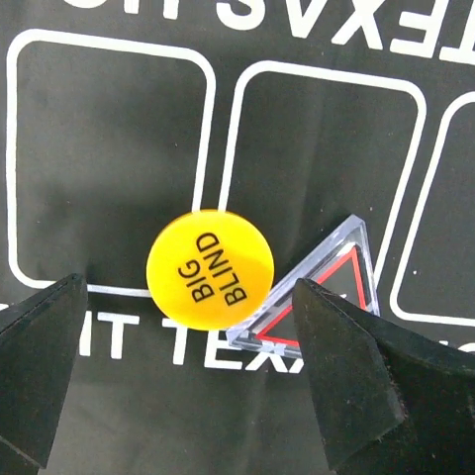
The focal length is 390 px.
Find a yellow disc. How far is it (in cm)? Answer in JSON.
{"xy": [211, 261], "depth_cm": 15.1}
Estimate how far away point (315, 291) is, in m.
0.13
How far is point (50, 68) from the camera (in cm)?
13.3
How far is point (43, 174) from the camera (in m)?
0.14
